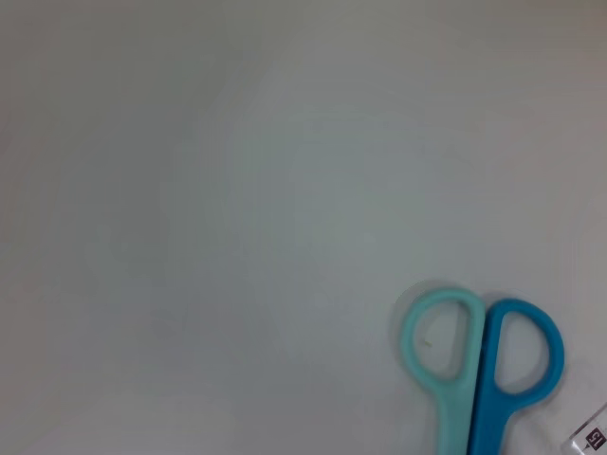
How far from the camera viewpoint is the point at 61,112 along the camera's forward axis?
8.56 inches

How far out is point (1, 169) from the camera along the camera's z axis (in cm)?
21.4

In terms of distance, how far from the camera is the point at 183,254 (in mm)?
204

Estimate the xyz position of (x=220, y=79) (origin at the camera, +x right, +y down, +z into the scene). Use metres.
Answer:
(-0.034, -0.057, 0.217)

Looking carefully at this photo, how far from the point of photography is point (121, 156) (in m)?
0.21

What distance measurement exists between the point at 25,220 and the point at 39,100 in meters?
0.05

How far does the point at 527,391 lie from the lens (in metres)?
0.19

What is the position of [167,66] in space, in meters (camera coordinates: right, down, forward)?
(-0.054, -0.062, 0.219)

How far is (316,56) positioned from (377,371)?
11.7 centimetres

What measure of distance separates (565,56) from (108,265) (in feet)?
0.60

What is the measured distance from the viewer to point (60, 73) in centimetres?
22.1

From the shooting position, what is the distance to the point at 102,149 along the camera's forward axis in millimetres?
214

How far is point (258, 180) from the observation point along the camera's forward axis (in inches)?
8.20

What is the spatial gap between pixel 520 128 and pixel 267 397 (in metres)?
0.13

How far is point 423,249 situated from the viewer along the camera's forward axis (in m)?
0.20

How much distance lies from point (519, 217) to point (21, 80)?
0.19 metres

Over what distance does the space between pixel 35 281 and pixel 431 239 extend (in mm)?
140

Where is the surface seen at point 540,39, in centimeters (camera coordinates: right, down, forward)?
(8.5, -7.0, 21.5)
